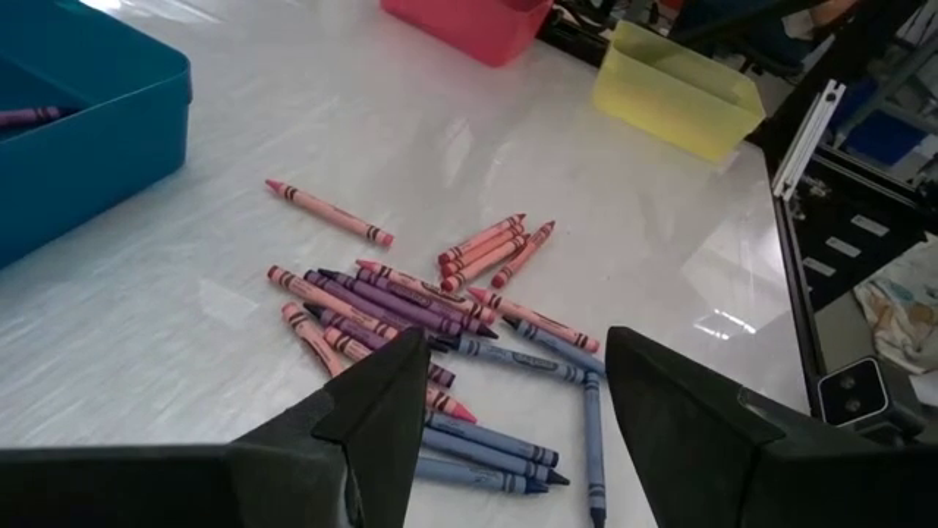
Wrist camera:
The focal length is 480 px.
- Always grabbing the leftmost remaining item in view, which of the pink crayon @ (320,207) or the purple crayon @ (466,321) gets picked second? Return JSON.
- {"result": "the purple crayon"}
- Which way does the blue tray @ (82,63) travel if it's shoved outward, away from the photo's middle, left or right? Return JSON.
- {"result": "left"}
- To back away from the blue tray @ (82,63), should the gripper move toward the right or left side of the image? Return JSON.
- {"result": "right"}
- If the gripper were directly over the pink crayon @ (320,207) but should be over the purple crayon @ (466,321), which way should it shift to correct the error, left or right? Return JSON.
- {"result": "right"}
